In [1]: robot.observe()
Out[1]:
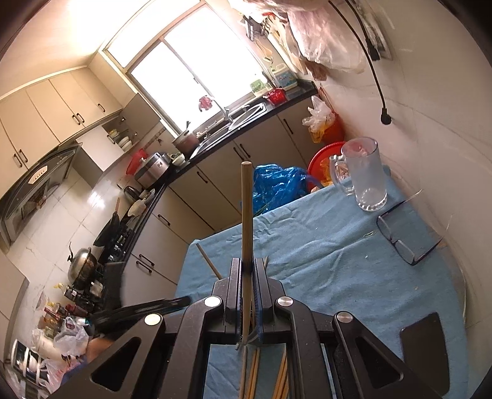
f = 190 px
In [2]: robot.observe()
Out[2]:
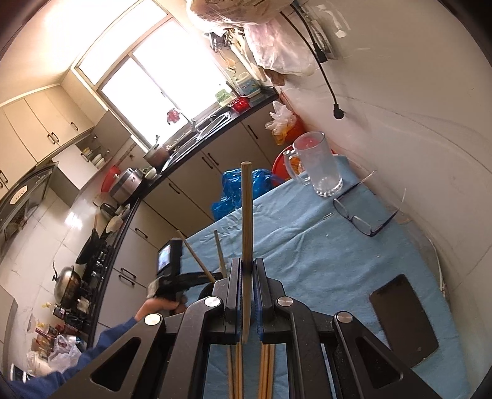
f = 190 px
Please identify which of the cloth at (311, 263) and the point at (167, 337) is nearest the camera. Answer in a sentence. The point at (167, 337) is nearer.
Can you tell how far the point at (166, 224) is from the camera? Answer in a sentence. The camera is 173 cm from the point at (166, 224).
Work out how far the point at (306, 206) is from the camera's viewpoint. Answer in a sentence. That's 48 cm.
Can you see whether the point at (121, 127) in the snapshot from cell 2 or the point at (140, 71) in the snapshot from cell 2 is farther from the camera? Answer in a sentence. It's the point at (121, 127) in the snapshot from cell 2.
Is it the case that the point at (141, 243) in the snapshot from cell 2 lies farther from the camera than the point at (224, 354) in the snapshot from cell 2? yes
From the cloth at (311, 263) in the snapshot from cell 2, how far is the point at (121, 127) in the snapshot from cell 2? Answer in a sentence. It comes to 212 cm.
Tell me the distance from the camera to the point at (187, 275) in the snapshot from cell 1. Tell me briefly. Around 59 cm.
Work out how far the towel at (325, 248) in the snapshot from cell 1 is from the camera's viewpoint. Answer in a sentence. Its depth is about 38 cm.
